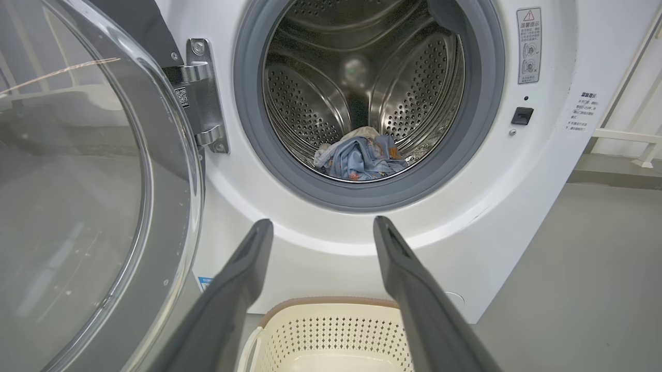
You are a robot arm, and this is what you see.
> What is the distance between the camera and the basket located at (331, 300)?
around 425 mm
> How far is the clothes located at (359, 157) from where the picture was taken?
around 452 mm
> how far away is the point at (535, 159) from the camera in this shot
around 312 mm
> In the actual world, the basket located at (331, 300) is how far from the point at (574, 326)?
around 550 mm
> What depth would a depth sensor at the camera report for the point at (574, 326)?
around 518 mm
